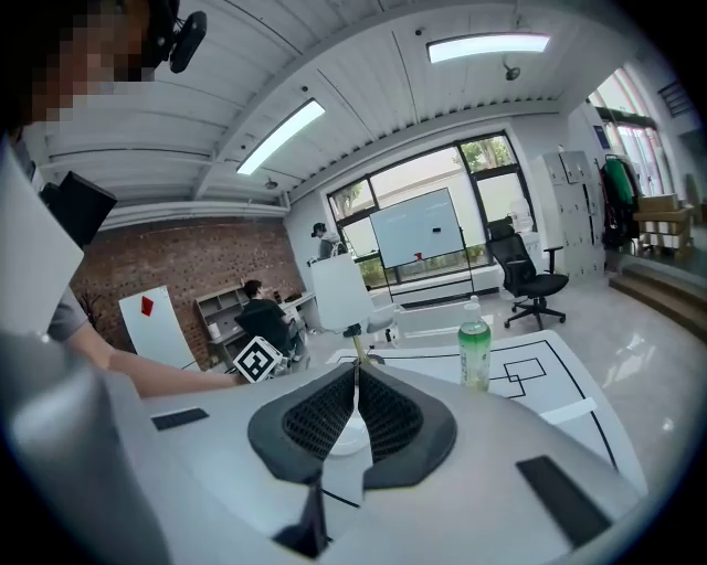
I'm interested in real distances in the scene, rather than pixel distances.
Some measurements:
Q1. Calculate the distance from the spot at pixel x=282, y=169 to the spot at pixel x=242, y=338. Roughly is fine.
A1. Straight line: 2.8 m.

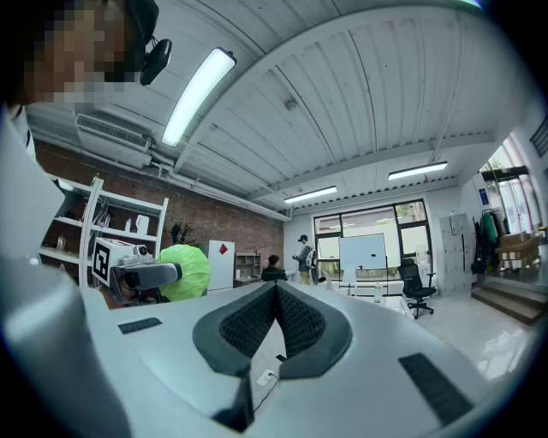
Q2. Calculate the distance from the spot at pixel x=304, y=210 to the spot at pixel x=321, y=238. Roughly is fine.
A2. Straight line: 1.2 m.

